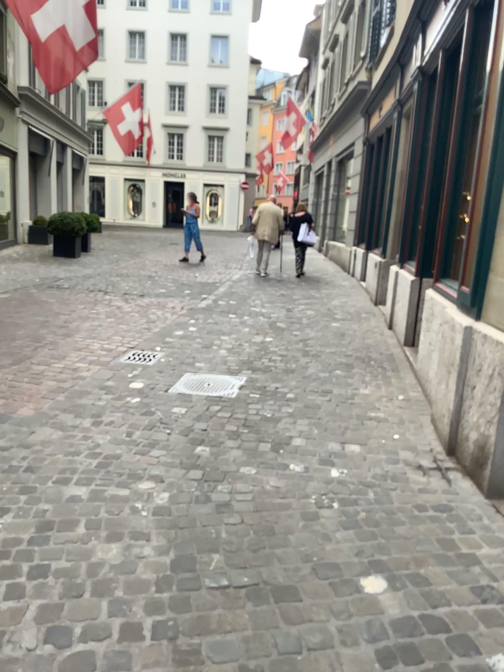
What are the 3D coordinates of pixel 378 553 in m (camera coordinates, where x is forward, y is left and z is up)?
(2.23, -0.51, -0.91)

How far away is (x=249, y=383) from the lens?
4375mm

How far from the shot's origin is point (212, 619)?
6.09 ft

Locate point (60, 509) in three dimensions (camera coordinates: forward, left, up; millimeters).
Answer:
(2475, 855, -810)

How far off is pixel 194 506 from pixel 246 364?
94.6 inches

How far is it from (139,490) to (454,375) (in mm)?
1804

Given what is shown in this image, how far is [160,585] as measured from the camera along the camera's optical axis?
2.01 meters

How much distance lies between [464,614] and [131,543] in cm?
127

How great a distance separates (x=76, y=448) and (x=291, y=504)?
1.27m

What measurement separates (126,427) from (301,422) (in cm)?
113

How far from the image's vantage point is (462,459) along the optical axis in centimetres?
306

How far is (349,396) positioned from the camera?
4141 millimetres

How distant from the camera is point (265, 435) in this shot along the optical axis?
11.1ft

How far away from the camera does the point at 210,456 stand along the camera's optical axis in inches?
120

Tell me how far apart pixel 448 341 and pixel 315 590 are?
5.82 ft

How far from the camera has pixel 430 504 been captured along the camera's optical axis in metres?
2.65

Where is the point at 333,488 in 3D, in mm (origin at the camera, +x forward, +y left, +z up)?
(2773, -414, -802)

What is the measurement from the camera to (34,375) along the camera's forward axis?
4258 mm
